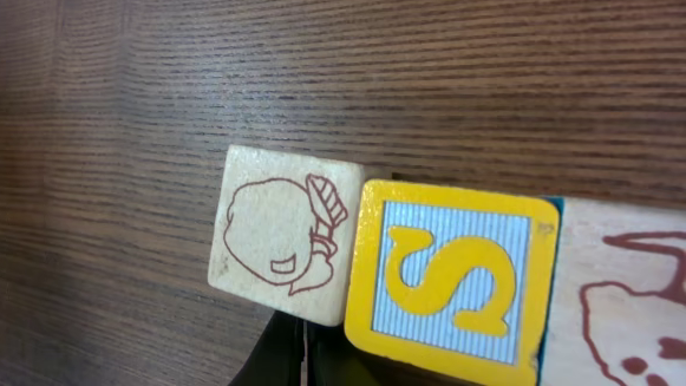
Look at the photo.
From the hand camera's perspective, the red-brown drawing is offset from the gripper centerline by 0.03 m up.
